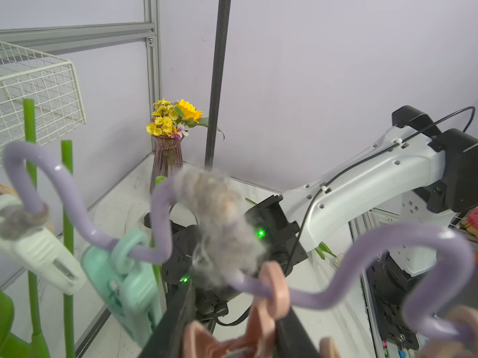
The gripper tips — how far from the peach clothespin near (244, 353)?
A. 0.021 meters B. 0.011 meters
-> A. 0.021 meters
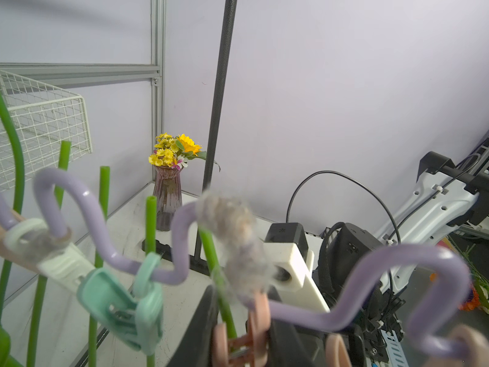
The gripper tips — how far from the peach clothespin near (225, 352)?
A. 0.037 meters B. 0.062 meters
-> A. 0.037 meters
